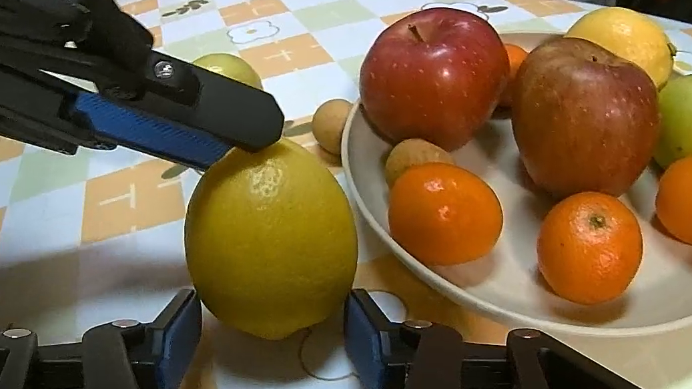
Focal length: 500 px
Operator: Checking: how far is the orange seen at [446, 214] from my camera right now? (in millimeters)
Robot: Roughly 154 mm.
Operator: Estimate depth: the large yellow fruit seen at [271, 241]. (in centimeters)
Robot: 12.6 cm or so.
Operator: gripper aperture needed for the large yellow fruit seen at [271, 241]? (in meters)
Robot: Approximately 0.048 m.
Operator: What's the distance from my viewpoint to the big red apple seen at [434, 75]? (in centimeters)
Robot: Maybe 18.1 cm.
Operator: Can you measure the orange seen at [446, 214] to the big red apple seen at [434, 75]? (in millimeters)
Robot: About 58 mm apart.
